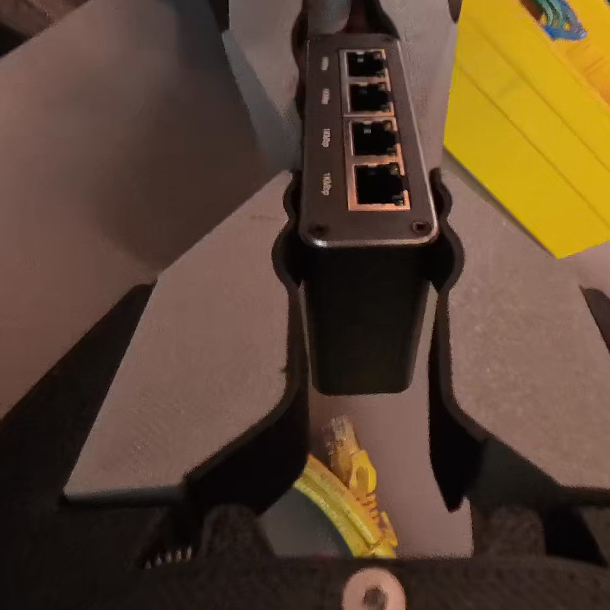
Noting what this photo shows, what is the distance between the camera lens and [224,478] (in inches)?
2.80

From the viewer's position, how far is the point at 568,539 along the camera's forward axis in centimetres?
6.4

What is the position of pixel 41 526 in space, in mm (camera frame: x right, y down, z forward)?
(-27, 23, 67)

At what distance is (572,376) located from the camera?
0.07 metres

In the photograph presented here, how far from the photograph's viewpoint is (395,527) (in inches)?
8.95

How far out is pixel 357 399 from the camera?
0.24 meters

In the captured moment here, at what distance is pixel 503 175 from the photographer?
352 millimetres

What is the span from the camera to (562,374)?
76mm

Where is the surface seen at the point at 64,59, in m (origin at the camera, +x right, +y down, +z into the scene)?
(-0.094, -0.100, 0.219)

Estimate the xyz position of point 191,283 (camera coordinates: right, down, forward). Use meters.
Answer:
(-0.018, -0.005, 0.098)

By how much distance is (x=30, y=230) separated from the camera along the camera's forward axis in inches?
7.45

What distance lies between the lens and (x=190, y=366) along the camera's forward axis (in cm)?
8.3
